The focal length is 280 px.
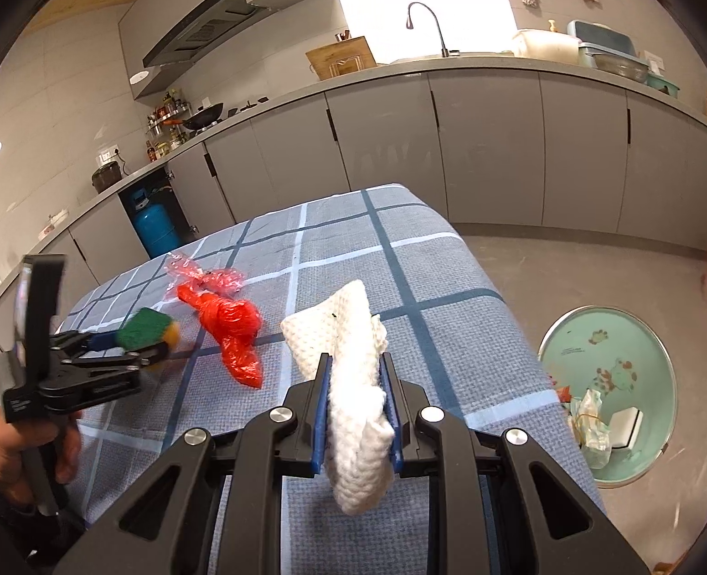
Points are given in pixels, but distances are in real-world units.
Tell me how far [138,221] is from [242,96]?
45.22 inches

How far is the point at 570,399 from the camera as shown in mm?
319

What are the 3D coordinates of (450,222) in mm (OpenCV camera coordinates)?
(426, -285, 1171)

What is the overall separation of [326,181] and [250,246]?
3.113ft

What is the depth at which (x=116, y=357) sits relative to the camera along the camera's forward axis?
15.3cm

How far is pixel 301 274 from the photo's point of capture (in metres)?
0.30

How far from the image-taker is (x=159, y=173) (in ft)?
5.08

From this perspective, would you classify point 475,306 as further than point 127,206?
No

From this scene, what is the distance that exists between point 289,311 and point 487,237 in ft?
3.71

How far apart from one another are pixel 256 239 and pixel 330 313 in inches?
12.46

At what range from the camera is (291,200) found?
1.38 meters

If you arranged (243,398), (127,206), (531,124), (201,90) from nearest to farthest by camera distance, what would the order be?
(243,398) < (531,124) < (127,206) < (201,90)

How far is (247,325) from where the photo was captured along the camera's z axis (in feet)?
0.68

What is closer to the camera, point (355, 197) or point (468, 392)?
point (468, 392)

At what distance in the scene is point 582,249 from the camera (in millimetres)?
921

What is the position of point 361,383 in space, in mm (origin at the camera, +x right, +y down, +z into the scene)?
(3, 34, 95)

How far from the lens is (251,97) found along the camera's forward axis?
1.58 meters

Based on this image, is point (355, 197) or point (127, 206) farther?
point (127, 206)

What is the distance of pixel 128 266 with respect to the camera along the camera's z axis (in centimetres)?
131.8

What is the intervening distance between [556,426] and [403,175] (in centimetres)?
113.2

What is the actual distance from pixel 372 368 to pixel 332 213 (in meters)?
0.35

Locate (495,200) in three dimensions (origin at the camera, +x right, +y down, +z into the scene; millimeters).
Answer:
(585, -360, 1017)

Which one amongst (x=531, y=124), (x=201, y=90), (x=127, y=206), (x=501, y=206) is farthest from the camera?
(x=201, y=90)
